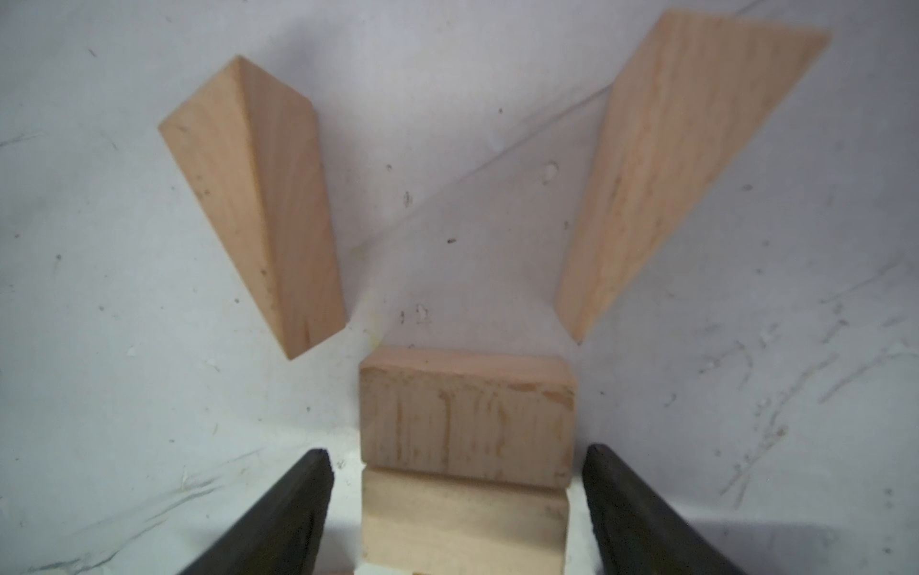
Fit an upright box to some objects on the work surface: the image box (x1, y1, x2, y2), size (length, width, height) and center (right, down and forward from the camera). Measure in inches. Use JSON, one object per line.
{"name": "triangular wooden block", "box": [159, 57, 346, 358], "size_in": [2.5, 1.0, 1.1], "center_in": [-2.0, -0.7, 3.5]}

